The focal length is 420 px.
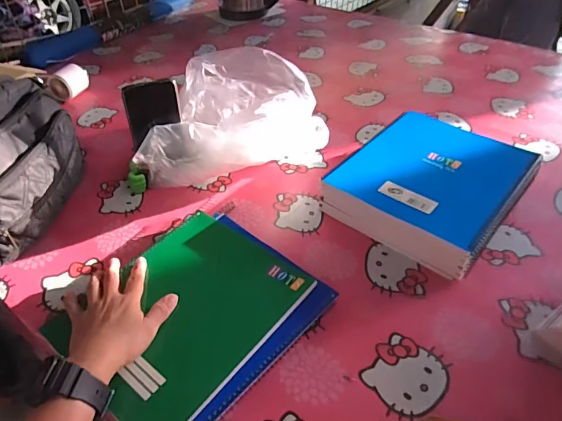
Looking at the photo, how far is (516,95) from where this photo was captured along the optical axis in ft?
2.913

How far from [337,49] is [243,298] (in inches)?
31.54

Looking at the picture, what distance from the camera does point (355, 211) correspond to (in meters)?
0.588

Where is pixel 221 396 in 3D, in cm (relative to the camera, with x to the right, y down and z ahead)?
(-5.8, 18.1, 40.2)

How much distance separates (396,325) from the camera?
0.479m

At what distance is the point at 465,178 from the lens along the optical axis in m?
0.585

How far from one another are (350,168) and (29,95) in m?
0.473

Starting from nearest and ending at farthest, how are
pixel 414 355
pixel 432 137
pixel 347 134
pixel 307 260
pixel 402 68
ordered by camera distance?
pixel 414 355 < pixel 307 260 < pixel 432 137 < pixel 347 134 < pixel 402 68

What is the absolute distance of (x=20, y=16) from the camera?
1.203 metres

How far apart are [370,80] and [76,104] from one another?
64.9 cm

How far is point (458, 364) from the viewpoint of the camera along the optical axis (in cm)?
44.8

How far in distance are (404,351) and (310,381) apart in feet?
0.353

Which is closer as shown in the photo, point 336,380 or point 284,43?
point 336,380

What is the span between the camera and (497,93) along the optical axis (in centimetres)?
89.8

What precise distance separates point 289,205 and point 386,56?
616 millimetres

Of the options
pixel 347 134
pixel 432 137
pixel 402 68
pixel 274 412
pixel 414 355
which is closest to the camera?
pixel 274 412

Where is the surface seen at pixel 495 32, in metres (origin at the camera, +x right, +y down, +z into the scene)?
(0.754, -0.630, 1.551)

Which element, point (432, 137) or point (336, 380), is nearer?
point (336, 380)

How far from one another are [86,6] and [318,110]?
82.5cm

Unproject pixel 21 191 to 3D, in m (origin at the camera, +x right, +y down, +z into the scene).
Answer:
(-0.330, -0.024, 0.505)

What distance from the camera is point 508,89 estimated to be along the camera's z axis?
913 mm

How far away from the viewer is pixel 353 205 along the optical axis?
587 millimetres

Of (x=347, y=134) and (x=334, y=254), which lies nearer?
(x=334, y=254)
